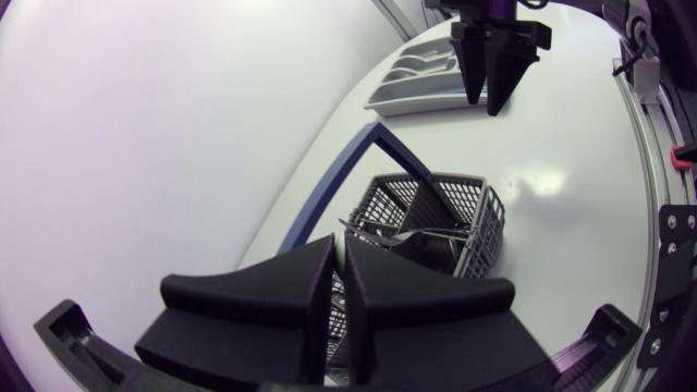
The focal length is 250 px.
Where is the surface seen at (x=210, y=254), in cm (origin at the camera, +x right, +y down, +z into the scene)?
(-38.9, 23.4, 65.7)

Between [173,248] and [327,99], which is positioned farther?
[327,99]

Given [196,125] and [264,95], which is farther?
[264,95]

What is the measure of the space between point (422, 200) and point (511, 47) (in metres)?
0.180

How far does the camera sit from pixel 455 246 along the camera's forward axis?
0.628 feet

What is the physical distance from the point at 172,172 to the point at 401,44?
1232 mm

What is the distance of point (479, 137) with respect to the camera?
0.367 metres

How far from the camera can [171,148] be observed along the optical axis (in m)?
0.591

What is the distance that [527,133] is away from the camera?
0.297m

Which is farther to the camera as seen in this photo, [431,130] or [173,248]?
[173,248]

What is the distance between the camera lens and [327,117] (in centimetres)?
91.6

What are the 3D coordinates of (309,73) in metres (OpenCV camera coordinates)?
(-0.107, -0.392, 0.867)

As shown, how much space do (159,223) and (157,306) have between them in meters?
0.270

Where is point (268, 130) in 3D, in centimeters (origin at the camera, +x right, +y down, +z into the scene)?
(-22.8, -15.6, 77.6)

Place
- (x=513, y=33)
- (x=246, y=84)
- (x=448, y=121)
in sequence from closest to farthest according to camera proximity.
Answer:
1. (x=513, y=33)
2. (x=448, y=121)
3. (x=246, y=84)

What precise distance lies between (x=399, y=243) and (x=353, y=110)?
63.6cm

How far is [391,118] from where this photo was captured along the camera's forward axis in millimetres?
599

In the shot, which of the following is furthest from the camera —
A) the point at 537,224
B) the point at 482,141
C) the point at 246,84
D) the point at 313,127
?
the point at 313,127

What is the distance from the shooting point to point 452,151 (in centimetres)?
39.6

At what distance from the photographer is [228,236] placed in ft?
2.280

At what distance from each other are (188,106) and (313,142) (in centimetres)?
44.8

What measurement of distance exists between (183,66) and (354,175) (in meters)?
0.613

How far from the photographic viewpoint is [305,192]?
2.219 feet
